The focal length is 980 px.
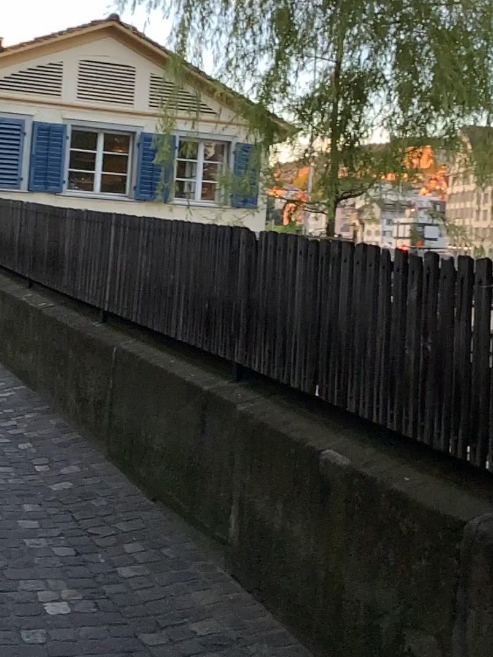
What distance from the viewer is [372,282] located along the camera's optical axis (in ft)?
10.9

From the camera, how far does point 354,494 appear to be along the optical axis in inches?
125

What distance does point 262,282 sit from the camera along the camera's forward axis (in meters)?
3.99

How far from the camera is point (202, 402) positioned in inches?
169

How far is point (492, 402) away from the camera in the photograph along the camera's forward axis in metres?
2.75

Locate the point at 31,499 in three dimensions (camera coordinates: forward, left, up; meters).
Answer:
(4.53, 0.97, -0.77)

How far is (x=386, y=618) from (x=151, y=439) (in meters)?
1.99

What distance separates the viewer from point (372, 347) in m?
3.31

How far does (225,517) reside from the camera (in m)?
4.01

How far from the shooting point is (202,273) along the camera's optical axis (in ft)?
14.7

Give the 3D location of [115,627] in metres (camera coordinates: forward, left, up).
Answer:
(3.41, 0.44, -1.00)

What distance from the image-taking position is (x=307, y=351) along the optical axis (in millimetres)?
3679

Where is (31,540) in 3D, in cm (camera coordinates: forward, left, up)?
(406, 87, -85)
